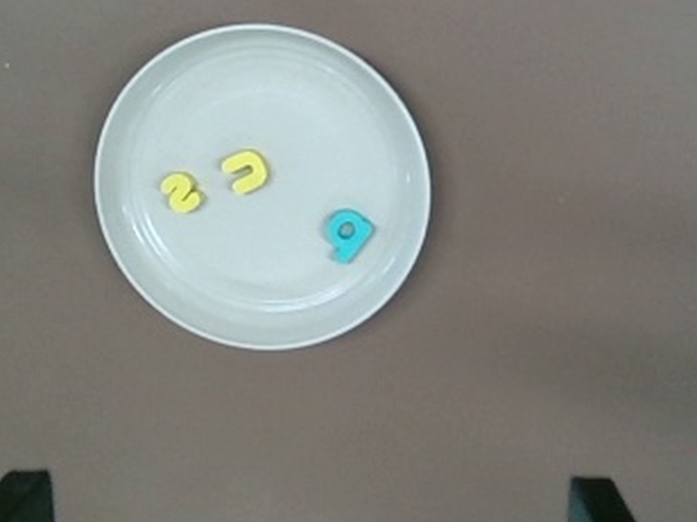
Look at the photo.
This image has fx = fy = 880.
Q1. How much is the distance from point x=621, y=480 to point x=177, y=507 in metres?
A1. 0.301

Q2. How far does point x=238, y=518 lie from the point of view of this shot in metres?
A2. 0.624

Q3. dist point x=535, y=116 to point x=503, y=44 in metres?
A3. 0.047

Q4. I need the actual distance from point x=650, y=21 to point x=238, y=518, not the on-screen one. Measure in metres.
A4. 0.423

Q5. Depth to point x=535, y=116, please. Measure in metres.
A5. 0.512

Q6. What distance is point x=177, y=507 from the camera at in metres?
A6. 0.625

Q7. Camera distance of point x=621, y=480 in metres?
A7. 0.585

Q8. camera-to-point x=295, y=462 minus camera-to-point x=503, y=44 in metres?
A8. 0.105

